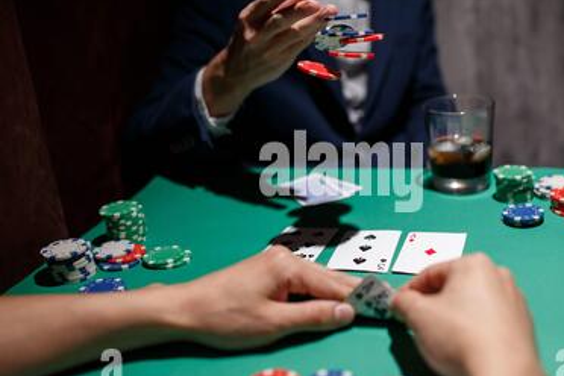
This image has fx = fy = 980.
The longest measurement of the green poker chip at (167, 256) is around 4.0 cm.
